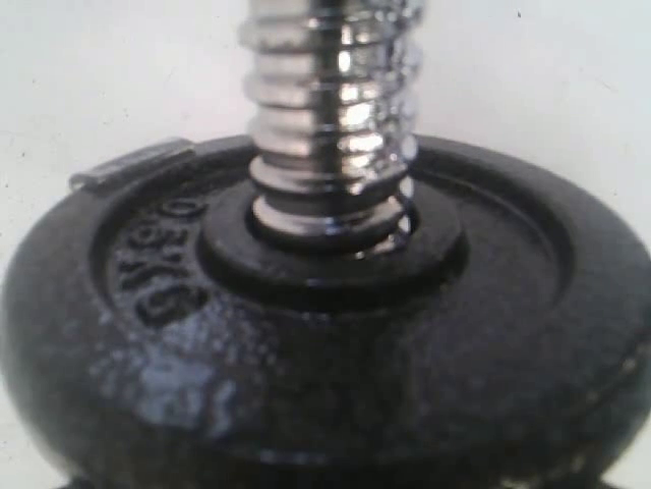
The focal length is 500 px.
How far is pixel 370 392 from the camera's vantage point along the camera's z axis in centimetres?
7.1

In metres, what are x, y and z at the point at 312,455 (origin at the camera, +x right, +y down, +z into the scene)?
(-0.001, 0.030, 0.064)

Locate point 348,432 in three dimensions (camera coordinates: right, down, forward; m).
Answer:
(0.003, 0.029, 0.068)

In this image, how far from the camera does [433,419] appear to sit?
0.068 meters

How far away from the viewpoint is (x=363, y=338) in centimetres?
8.0

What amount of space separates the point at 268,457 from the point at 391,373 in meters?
0.021

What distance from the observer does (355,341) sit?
3.11 inches

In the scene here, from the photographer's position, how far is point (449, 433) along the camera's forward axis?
6.6cm

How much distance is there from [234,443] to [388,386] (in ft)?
0.074

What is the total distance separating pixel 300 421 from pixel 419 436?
0.016m

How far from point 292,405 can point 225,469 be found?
1.2cm

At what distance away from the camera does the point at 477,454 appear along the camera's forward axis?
0.064 m

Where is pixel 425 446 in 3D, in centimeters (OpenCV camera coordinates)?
(1.3, 3.0, 6.7)

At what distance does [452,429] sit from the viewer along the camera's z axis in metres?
0.067

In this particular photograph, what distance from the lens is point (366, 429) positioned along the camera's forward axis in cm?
6.9

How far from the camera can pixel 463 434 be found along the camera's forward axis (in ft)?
0.216
